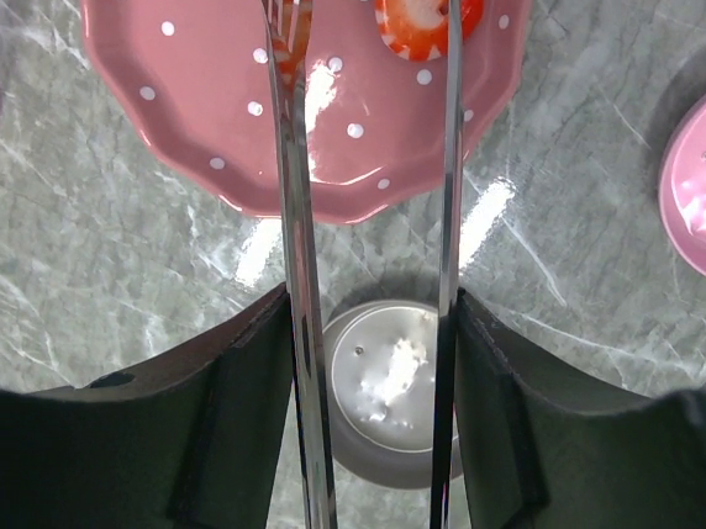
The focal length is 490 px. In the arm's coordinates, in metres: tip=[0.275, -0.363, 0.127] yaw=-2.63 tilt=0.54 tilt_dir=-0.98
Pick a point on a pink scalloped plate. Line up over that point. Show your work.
Pink scalloped plate: pixel (185, 61)
Where the gripper would land: (392, 210)
Offset right in the image ≈ -0.099 m
Offset up in the image ≈ 0.068 m
Image right, in the arm's axes = (cos(yaw), sin(yaw)) = (cos(-2.63), sin(-2.63)) = (-0.872, -0.490)
Image up, in the arm's axes = (-sin(yaw), cos(yaw)) = (0.490, -0.872)
Move = offset right × image right + offset up × image up = -0.099 × (-0.872, -0.490) + 0.068 × (0.490, -0.872) = (0.120, -0.011) m
New position = tip + move = (0.275, -0.363) + (0.120, -0.011) = (0.395, -0.374) m
Distance to move = √(0.120² + (-0.011)²) = 0.121 m
Lined up before moving (within 0.02 m)? 0.121 ≥ 0.02, so no
